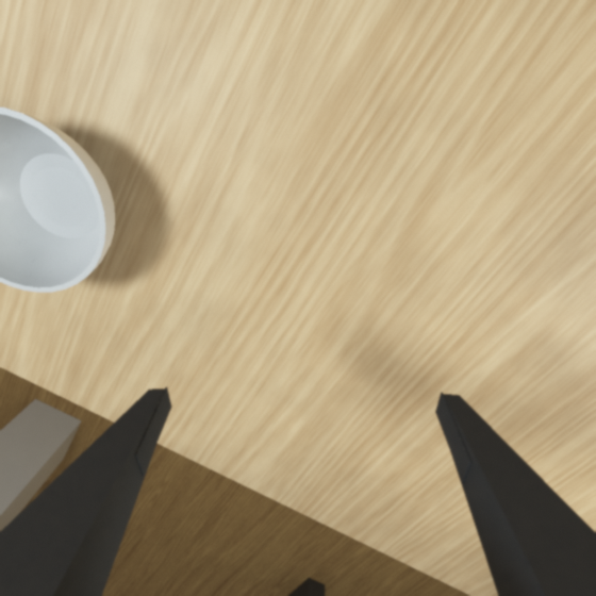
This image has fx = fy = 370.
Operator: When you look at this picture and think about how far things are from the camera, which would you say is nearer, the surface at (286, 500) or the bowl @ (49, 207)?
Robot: The bowl @ (49, 207)
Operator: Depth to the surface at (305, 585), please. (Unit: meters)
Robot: 1.786 meters
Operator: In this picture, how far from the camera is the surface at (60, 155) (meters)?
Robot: 0.224 meters
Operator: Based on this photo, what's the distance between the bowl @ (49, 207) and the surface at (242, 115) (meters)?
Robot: 0.139 meters
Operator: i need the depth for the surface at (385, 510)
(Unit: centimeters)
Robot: 33.6 centimeters
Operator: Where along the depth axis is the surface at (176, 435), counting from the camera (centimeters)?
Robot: 31.7 centimeters
